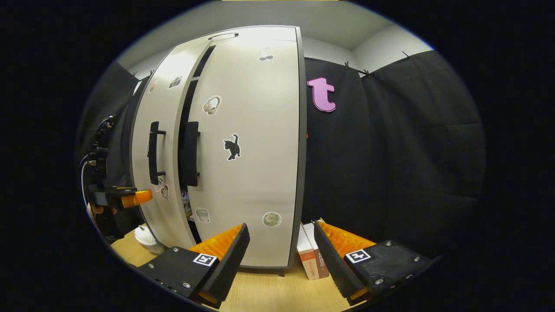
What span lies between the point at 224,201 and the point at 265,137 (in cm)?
18.4

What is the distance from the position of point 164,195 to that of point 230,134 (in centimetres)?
22.6

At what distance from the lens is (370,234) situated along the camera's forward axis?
719mm

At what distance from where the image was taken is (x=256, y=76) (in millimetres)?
281

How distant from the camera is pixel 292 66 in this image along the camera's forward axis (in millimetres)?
290

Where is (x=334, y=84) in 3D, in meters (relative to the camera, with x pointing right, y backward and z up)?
(0.415, -0.823, 0.628)

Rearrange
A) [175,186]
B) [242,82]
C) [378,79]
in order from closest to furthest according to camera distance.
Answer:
[175,186] < [242,82] < [378,79]

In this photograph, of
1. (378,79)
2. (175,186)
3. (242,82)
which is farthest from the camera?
(378,79)

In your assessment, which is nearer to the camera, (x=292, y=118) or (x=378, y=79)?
(x=292, y=118)

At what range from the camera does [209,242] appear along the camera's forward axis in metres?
0.093

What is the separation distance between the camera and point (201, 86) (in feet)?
0.865

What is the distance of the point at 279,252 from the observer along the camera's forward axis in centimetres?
30.2

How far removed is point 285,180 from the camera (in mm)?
294

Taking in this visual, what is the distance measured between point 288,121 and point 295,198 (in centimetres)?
19.6

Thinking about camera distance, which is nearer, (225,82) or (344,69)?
(225,82)

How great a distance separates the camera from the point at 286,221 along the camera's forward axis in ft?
0.981

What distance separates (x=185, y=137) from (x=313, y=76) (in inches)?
37.90

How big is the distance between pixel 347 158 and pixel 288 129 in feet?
2.329

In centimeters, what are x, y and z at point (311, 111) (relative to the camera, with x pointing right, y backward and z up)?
(20.4, -80.1, 34.3)

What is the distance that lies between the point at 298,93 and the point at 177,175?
34.4 cm

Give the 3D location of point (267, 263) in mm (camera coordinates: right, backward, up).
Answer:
(-34, -302, -358)

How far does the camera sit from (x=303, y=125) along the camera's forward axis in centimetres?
29.6

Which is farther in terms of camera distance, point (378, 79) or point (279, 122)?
point (378, 79)
